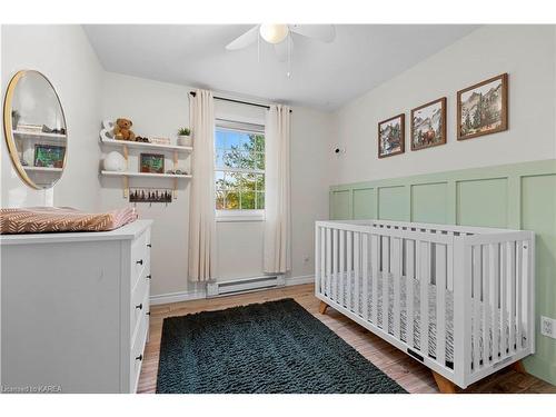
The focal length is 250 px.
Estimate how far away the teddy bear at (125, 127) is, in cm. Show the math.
Opposite edges: (124, 117), (124, 140)
True span ≈ 20.9 cm
Apparent span = 140 - 117 = 23 px
Distance = focal length × true span / apparent span = 250 × 20.9 / 23 = 227.2 cm
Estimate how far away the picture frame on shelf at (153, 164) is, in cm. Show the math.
Opposite edges: (139, 163), (164, 163)
True span ≈ 24.7 cm
Apparent span = 164 - 139 = 25 px
Distance = focal length × true span / apparent span = 250 × 24.7 / 25 = 247.0 cm
